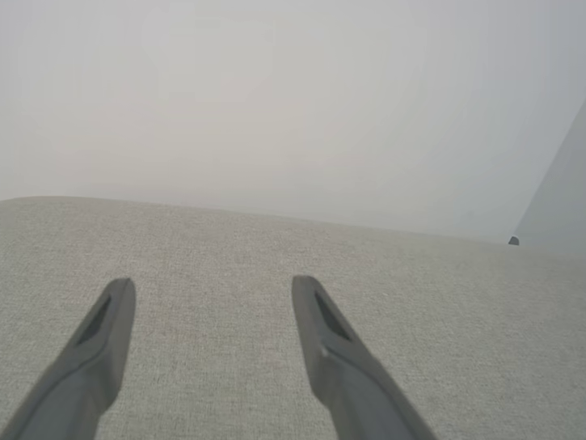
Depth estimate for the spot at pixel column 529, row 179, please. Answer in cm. 80.3 centimeters
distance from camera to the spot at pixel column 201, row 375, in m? 0.262 meters
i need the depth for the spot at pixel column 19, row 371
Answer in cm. 23.5 centimeters
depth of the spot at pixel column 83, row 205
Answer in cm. 46.1 centimeters
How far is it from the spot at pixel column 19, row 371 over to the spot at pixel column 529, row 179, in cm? 84.9 centimeters
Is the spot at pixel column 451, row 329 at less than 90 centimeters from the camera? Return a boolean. true
